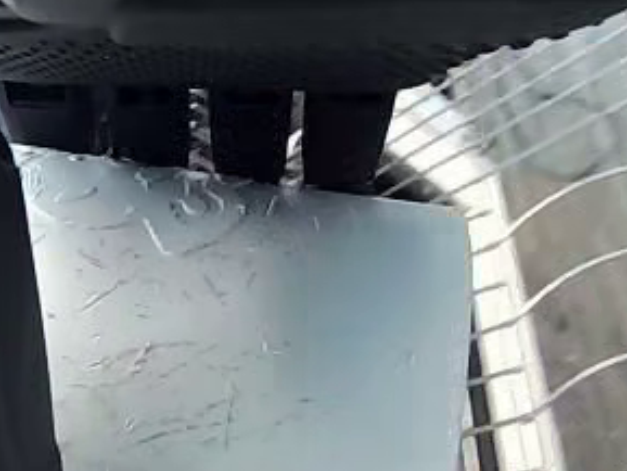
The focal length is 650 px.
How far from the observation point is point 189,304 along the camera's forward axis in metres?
0.110

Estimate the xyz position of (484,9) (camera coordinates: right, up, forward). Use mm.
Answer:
(17, 23, 66)

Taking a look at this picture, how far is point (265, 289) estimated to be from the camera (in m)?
0.113

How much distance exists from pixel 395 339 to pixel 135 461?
46 millimetres

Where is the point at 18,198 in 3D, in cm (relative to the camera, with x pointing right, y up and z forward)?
(-3.1, 0.4, 6.6)

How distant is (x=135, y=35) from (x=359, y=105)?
5.5 cm

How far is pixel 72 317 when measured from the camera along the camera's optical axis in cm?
10.7

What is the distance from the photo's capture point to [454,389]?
0.113m

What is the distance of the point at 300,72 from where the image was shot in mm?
85

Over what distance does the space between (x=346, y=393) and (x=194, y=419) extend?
0.024 meters

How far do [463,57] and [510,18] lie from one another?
11 mm

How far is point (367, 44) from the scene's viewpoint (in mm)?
73

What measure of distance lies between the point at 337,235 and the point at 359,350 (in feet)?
0.066

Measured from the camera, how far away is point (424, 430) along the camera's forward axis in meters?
0.110

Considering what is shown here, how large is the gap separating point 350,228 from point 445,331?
0.076 ft

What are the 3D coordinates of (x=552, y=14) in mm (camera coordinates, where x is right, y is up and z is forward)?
(24, 22, 67)

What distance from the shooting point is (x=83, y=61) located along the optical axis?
7.6 cm

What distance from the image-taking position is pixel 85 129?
0.118 metres
